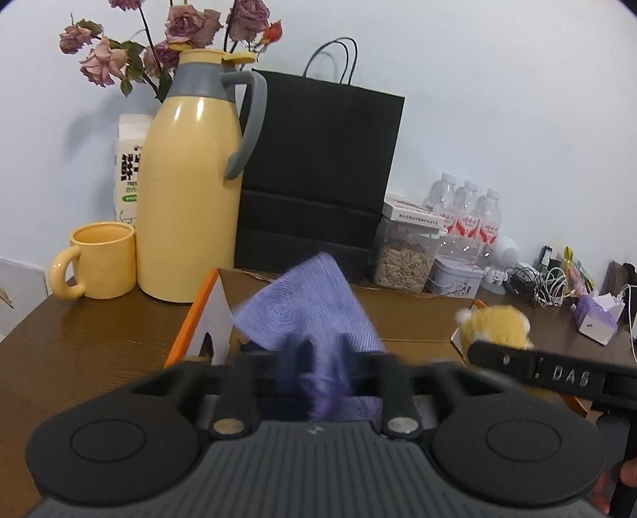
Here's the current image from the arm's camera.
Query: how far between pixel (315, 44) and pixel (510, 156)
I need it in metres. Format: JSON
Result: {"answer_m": 0.507}
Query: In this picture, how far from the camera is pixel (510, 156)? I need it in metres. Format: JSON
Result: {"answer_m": 0.566}
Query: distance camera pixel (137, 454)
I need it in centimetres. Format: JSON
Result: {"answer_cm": 4.2}
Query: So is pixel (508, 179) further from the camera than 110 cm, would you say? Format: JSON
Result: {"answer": false}
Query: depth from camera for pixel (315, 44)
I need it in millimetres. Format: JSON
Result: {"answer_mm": 456}
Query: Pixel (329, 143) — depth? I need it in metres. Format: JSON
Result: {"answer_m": 0.436}
